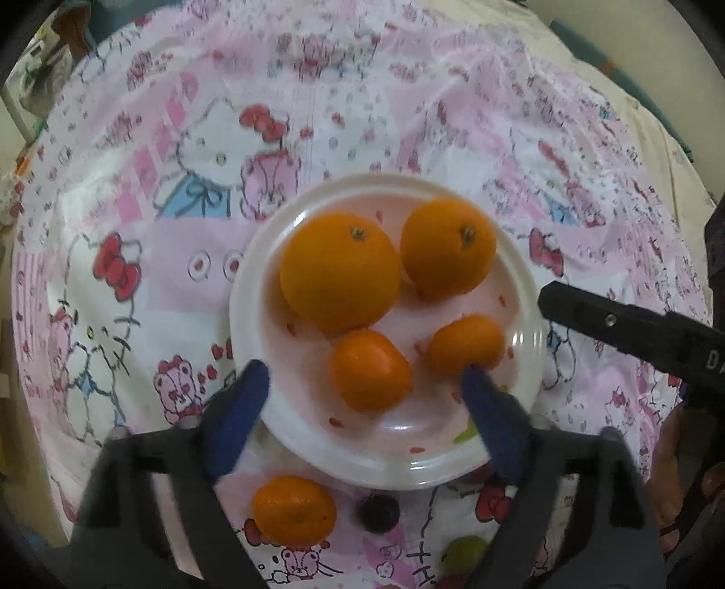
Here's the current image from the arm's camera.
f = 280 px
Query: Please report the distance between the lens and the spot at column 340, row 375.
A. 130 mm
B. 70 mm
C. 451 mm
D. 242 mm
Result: A. 130 mm
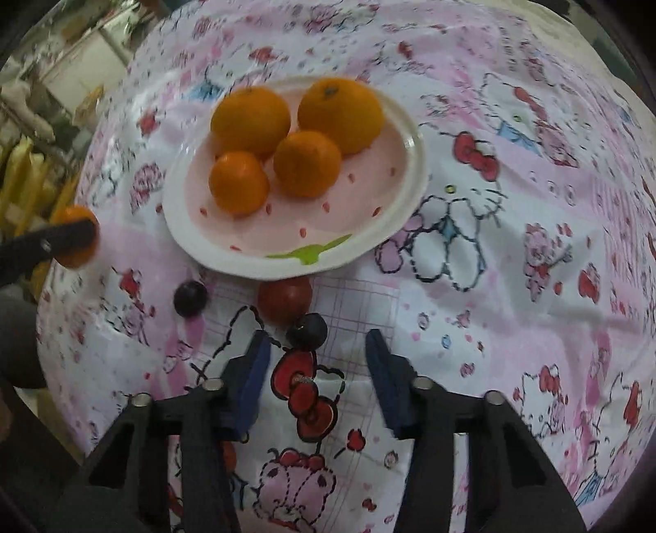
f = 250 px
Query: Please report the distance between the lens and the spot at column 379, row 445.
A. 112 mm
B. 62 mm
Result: A. 112 mm
